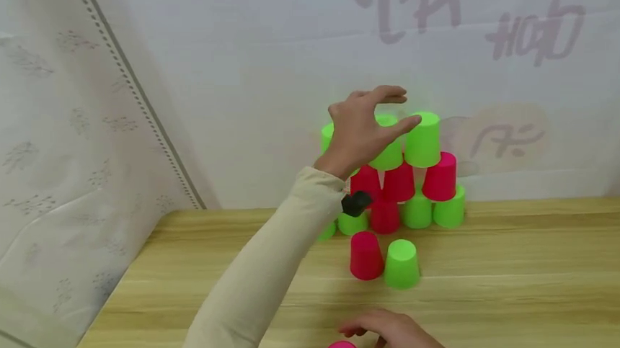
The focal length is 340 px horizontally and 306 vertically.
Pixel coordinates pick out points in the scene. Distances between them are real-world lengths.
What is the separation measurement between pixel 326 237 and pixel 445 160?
27.5 centimetres

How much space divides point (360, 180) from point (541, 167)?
0.358m

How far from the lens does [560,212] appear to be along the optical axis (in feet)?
1.945

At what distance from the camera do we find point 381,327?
1.250ft

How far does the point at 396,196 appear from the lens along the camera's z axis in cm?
60.7

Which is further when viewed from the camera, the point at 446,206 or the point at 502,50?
the point at 446,206

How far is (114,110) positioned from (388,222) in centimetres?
52.2

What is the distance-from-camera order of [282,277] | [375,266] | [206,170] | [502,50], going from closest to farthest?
[282,277]
[502,50]
[375,266]
[206,170]

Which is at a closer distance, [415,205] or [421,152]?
[421,152]

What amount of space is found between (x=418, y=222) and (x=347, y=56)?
359 mm

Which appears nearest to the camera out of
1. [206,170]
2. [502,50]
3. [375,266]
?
[502,50]

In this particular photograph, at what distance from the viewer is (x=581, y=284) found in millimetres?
498

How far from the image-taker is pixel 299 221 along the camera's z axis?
348 millimetres

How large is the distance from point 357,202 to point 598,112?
18.11 inches

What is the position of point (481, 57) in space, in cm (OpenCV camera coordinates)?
(25.3, -19.3, 46.6)

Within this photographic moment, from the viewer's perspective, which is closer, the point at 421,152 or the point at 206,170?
the point at 421,152

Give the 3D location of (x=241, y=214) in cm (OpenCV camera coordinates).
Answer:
(-13.8, 9.3, 72.7)

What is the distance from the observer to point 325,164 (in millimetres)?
384

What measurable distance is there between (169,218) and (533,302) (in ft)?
2.318

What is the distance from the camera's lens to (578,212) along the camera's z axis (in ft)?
1.916

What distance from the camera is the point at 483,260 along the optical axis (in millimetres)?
562

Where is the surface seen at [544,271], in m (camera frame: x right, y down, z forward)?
(0.402, 0.187, 0.526)

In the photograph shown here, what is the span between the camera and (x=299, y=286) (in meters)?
0.566
